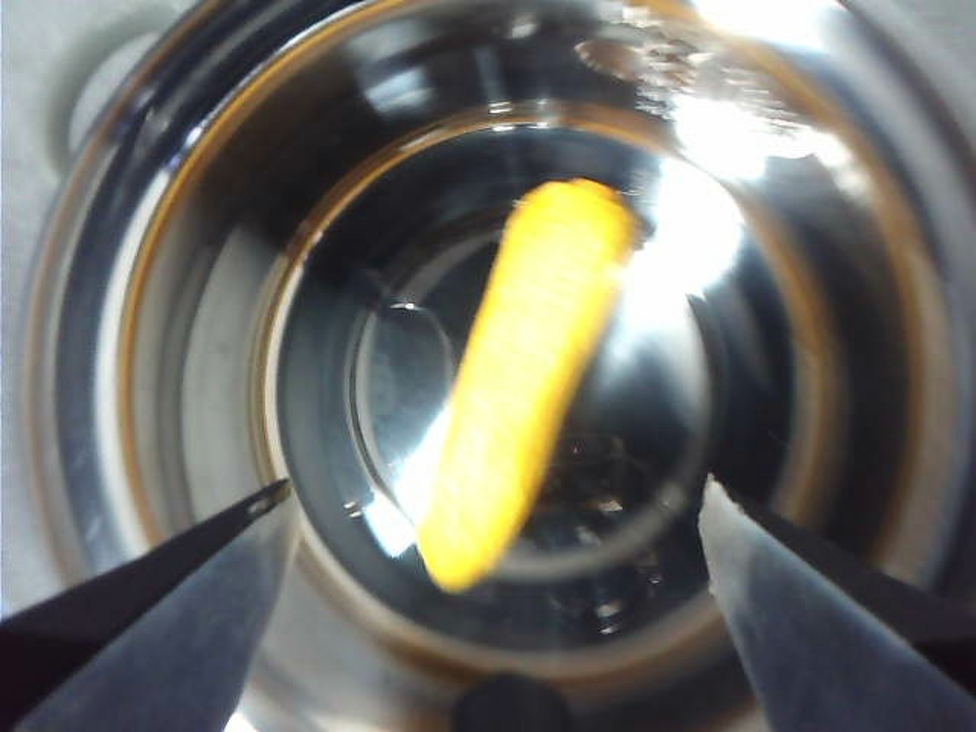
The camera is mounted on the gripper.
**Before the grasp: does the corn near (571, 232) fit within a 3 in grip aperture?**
Yes.

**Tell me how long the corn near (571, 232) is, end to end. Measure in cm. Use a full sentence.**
The overall length of the corn near (571, 232) works out to 12.9 cm.

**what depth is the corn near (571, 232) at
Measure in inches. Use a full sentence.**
The corn near (571, 232) lies at roughly 8.1 in from the camera.

